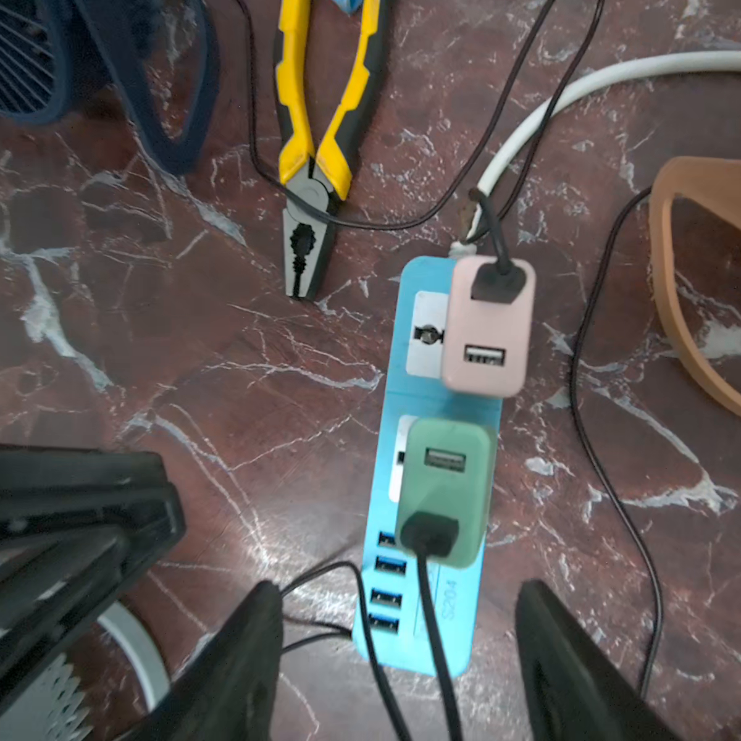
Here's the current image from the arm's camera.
**Looking at the green adapter, how wide is it?
A. 0.6 in
B. 1.0 in**
B.

**Judging from the image, how far is the light-blue power strip near (417, 397) from the green adapter near (451, 451)?
A. 3.4 in
B. 5.8 in
C. 1.2 in
D. 2.0 in**
D.

**Of the green adapter and the light-blue power strip near (417, 397), which one is farther from the camera?
A. the light-blue power strip
B. the green adapter**
A.

